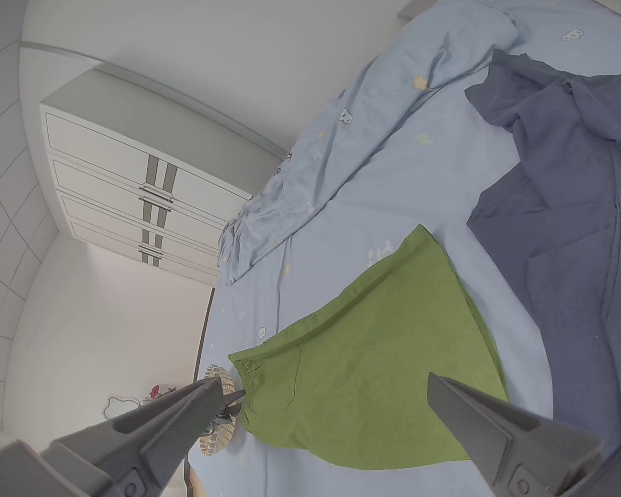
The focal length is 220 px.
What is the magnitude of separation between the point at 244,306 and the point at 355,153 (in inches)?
24.53

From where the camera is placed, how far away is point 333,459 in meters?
0.201

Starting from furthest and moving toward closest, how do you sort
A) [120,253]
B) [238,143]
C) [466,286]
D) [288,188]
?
[120,253]
[238,143]
[288,188]
[466,286]

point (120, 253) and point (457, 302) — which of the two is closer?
point (457, 302)

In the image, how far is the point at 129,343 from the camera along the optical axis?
2284mm

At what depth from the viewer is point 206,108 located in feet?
4.289

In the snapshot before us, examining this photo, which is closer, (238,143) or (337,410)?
(337,410)

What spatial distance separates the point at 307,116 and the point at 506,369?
5.271 feet

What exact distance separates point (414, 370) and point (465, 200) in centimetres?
22.0

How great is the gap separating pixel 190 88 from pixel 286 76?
0.630 metres

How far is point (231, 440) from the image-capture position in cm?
48.7

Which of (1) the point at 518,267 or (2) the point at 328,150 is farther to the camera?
(2) the point at 328,150

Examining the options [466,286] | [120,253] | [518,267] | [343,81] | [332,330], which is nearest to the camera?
[518,267]

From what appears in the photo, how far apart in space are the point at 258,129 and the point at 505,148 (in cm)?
156.6

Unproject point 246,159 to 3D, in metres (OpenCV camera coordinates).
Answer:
(-0.428, -0.594, 1.417)

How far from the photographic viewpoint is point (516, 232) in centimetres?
17.7

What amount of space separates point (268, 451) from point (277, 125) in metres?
1.689

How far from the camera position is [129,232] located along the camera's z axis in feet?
5.341

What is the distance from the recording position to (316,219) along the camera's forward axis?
568 mm

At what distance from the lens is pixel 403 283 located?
0.267 metres

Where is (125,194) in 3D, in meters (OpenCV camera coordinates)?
(-1.288, -0.400, 1.275)

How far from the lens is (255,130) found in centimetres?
147.8

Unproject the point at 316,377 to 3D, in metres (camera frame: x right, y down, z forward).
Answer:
(0.009, 0.193, 0.299)
